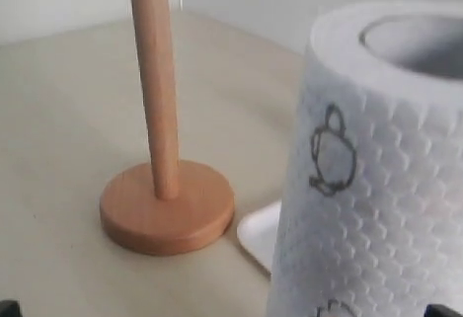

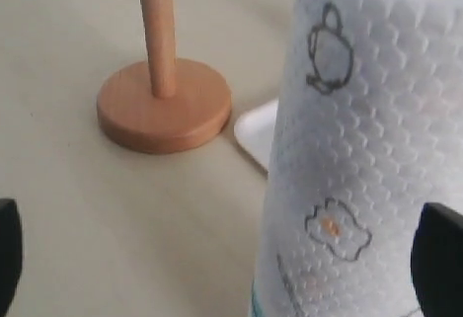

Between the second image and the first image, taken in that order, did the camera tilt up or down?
up

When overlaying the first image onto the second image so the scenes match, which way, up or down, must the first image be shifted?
up

